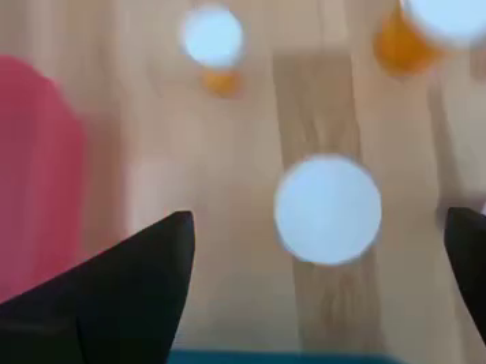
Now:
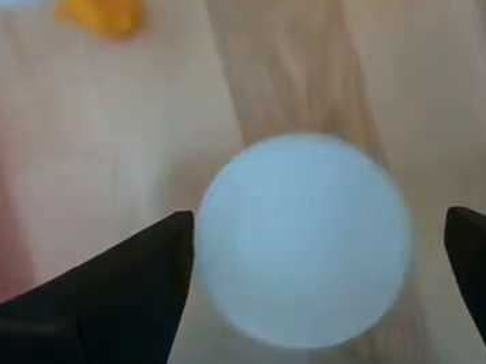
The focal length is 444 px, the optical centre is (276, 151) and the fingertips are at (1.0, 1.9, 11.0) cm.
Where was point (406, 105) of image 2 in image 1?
[383, 167]
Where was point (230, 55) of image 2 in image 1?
[283, 120]
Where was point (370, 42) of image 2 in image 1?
[368, 128]
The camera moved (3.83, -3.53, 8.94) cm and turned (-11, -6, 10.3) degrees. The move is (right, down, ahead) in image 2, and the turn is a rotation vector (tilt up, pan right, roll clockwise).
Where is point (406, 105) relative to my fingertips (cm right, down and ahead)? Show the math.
Match in image 1: (383, 167)
Lens distortion: small
With the camera's turn undone = (383, 167) rotated by (11, 6, -10.3) degrees = (429, 56)
Shift in y = 56 - 105 = -49 px
Pixels from centre = 56 - 151 = -95 px
Depth = (focal length · move down - pixels from centre · move ahead) / shift = (444 · (-3.53) - (-95) · 8.94) / (-49) = (-1567.32 - (-849.3)) / (-49) = -718.02 / (-49) = 14.7 cm
Right of the camera = (x - centre x) · depth / focal length = (406 - 276) · 14.7 / 444 = 4.3 cm
Down from the camera = (y - centre y) · depth / focal length = (105 - 151) · 14.7 / 444 = -1.5 cm
From the fingertips = (right, down, depth) - fingertips = (4.3, -1.5, 14.7) - (1.0, 1.9, 11.0) = (3.3, -3.4, 3.7) cm
If I closed now, would that point be between the fingertips? no
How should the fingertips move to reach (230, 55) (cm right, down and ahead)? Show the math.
Match in image 1: (283, 120)
Lens distortion: small
With the camera's turn undone = (283, 120) rotated by (11, 6, -10.3) degrees = (317, 27)
Shift in x = 317 - 230 = 87 px
Pixels from centre = 317 - 276 = 41 px
Depth = (focal length · move right - pixels from centre · move ahead) / shift = (444 · 3.83 - 41 · 8.94) / 87 = (1700.52 - 366.54) / 87 = 1333.98 / 87 = 15.3 cm
Right of the camera = (x - centre x) · depth / focal length = (230 - 276) · 15.3 / 444 = -1.6 cm
Down from the camera = (y - centre y) · depth / focal length = (55 - 151) · 15.3 / 444 = -3.3 cm
From the fingertips = (right, down, depth) - fingertips = (-1.6, -3.3, 15.3) - (1.0, 1.9, 11.0) = (-2.6, -5.2, 4.3) cm
If I closed now, would that point be between the fingertips? no
